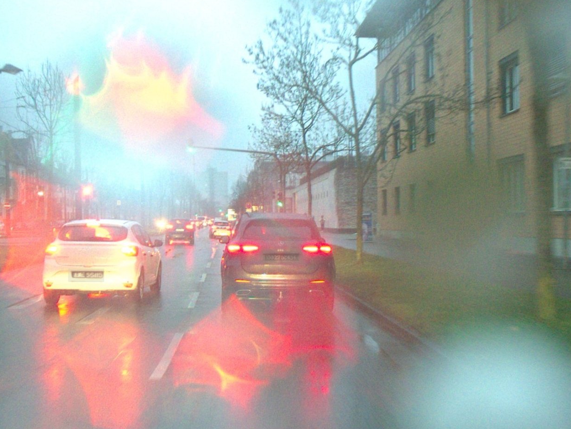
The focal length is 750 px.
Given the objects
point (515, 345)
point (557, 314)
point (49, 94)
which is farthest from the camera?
point (49, 94)

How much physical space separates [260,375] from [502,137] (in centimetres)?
1961

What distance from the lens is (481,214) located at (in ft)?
99.9

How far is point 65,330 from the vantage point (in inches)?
503

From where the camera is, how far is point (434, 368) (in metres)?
7.92

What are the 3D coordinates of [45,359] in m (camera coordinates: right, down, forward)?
(-4.01, 2.30, 12.62)

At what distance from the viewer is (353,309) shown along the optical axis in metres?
11.3

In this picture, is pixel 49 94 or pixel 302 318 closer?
pixel 302 318

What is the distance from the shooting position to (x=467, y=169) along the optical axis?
3228 cm

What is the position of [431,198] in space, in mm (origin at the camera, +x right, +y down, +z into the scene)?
(7562, -807, 38548)

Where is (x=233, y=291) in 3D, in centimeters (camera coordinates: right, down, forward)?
(-77, 110, 1126)

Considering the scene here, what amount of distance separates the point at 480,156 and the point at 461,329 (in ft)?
72.9

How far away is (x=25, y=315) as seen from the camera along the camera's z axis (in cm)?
1248

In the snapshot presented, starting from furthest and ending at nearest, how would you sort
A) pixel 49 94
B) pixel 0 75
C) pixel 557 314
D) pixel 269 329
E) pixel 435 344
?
pixel 49 94 → pixel 0 75 → pixel 269 329 → pixel 557 314 → pixel 435 344

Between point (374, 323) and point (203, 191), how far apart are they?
10.5 ft

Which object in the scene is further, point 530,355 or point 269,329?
point 269,329

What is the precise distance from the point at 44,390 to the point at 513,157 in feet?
64.5

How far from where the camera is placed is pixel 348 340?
11246 millimetres

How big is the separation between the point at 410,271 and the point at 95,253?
9453 mm

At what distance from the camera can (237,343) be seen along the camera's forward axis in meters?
11.2

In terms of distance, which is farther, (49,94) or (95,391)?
(49,94)

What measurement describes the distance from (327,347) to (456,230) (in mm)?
22194

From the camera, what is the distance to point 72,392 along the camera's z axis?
12492 mm
